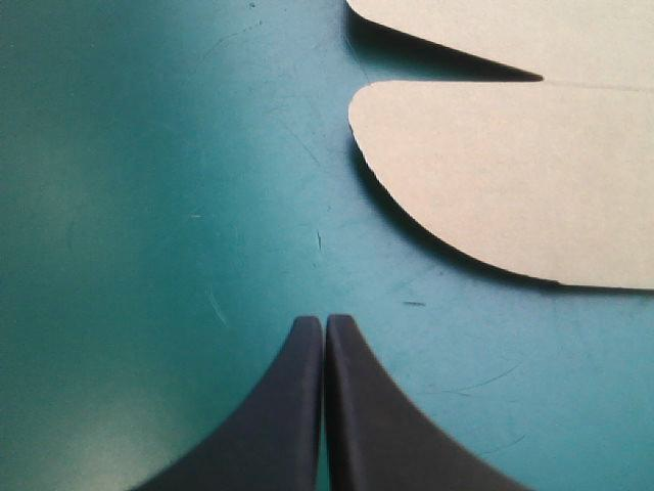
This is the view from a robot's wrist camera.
closer one (the spot at pixel 149,173, the spot at pixel 34,452): spot at pixel 34,452
the spot at pixel 572,405 camera depth (cm): 20.9
the spot at pixel 93,167 z distance from camera (cm): 25.2
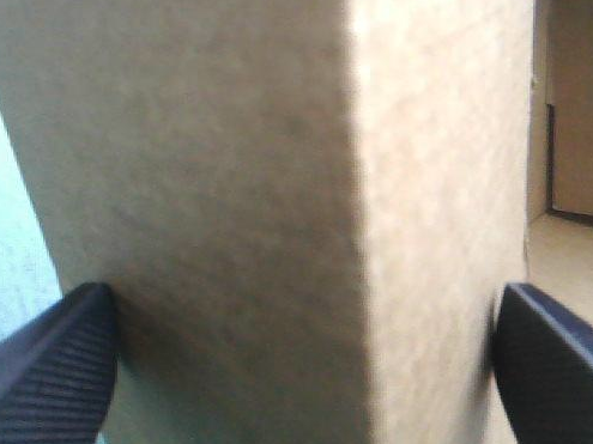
closer one (the spot at pixel 448,97, the spot at pixel 587,289): spot at pixel 448,97
the spot at pixel 355,101 camera depth (cm): 5.8
the spot at pixel 297,439 z distance from camera (cm): 8.9
